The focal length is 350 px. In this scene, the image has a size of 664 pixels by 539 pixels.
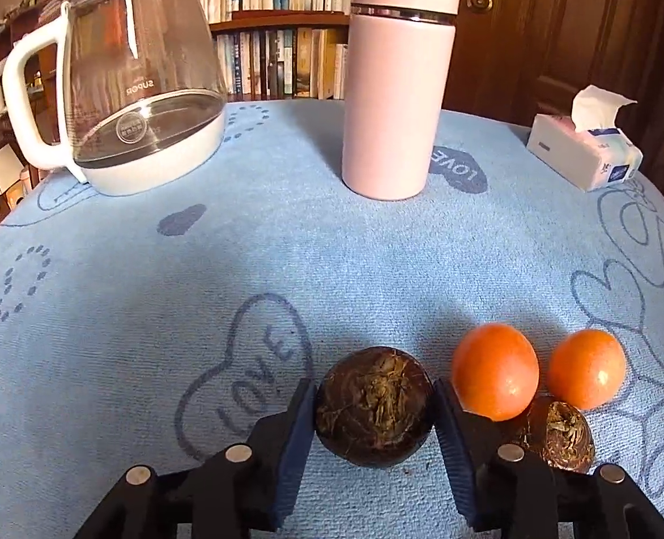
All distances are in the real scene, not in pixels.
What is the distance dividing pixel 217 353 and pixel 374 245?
0.10 metres

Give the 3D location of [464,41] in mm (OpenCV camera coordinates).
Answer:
(360, -682, 808)

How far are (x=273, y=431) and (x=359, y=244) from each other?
13.1cm

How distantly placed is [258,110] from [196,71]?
12.3 centimetres

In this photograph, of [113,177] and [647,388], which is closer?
[647,388]

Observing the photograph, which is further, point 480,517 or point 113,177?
point 113,177

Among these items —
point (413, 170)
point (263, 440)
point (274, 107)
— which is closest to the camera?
point (263, 440)

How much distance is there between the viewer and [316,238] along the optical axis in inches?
7.87

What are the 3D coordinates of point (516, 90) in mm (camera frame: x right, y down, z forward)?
(533, -555, 843)

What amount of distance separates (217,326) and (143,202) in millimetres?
135

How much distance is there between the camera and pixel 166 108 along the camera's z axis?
0.22 m

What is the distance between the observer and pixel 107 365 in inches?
5.39

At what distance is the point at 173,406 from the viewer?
0.418 ft

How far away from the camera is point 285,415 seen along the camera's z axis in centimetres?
9.3

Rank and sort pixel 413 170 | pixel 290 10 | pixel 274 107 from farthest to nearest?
pixel 290 10 > pixel 274 107 > pixel 413 170

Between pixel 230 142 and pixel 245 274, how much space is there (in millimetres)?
173

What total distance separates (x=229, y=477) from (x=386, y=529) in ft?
0.23

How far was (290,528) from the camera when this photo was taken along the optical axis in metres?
0.10

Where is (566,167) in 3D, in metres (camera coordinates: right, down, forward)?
(0.230, -0.109, 0.282)

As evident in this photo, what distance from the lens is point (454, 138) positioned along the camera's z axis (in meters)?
0.32

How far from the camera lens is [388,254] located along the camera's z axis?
0.633 ft

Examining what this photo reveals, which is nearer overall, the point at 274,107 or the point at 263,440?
the point at 263,440

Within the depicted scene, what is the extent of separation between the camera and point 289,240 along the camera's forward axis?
0.20 meters
